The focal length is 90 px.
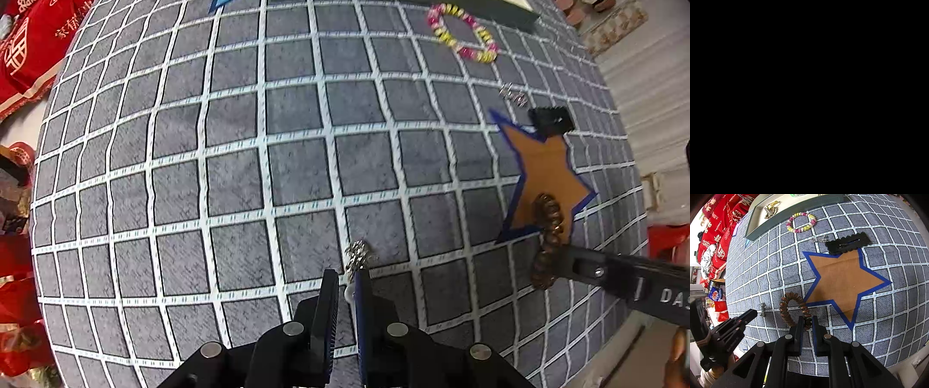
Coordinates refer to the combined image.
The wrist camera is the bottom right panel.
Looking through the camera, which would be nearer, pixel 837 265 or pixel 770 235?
pixel 837 265

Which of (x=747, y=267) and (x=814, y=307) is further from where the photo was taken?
(x=747, y=267)

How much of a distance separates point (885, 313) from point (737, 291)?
409 mm

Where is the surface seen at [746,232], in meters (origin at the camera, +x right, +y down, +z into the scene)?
(-0.193, -0.199, 0.191)

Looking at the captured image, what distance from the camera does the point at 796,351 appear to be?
0.204ft

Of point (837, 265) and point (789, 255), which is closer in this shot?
point (837, 265)

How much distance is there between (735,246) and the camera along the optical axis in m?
0.286

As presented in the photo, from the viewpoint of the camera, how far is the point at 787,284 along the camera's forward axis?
0.174 m

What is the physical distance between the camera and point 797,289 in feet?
0.546

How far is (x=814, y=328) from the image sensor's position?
0.089 metres

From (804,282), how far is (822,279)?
1.33 inches

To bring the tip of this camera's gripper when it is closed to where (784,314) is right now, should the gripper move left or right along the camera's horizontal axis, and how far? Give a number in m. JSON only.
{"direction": "left", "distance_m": 0.034}

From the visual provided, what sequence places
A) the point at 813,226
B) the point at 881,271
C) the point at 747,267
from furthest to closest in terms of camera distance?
the point at 747,267, the point at 813,226, the point at 881,271

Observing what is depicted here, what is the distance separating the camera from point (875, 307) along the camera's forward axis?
118mm

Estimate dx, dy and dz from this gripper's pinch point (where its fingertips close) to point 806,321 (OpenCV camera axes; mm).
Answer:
(-2, 0, 0)

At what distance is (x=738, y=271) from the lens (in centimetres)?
25.4

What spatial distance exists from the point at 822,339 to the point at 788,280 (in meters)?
0.130

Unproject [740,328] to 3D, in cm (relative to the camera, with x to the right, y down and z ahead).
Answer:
(-11.8, 5.7, 12.5)

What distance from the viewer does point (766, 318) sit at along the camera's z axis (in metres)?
0.203

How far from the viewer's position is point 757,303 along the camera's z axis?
21.3 centimetres

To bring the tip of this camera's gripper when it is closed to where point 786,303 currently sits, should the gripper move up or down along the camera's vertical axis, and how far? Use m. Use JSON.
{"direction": "up", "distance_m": 0.025}

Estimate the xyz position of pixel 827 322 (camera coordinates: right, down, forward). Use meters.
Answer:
(0.035, 0.046, 0.149)

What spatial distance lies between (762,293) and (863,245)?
23.3 centimetres

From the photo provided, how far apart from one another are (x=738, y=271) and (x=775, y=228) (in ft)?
0.662

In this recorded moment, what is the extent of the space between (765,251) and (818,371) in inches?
12.42

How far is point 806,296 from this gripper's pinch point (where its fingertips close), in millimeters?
48

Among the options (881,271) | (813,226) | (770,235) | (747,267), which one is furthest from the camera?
(747,267)
